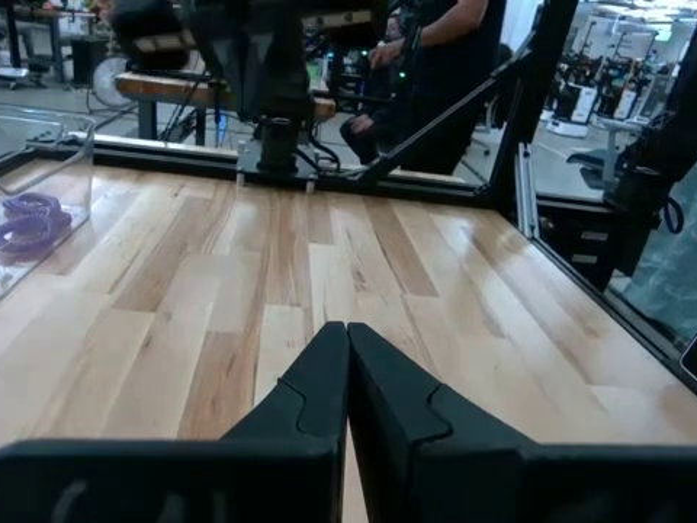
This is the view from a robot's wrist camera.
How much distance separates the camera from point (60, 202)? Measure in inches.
17.6 inches.
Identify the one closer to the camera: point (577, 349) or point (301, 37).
Point (301, 37).
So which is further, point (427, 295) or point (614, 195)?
Point (614, 195).
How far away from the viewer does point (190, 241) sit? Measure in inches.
19.8 inches.
